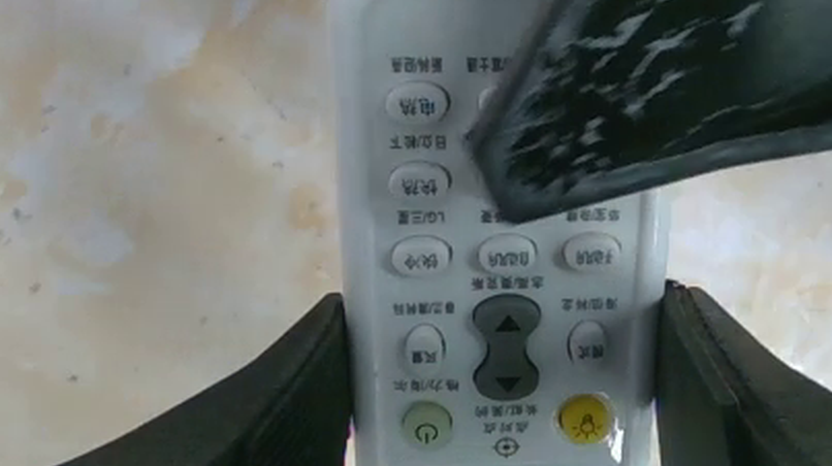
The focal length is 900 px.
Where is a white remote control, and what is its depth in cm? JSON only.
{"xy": [500, 310], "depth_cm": 13.1}
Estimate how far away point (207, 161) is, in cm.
24.8
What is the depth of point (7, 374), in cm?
23.0
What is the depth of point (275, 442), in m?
0.092
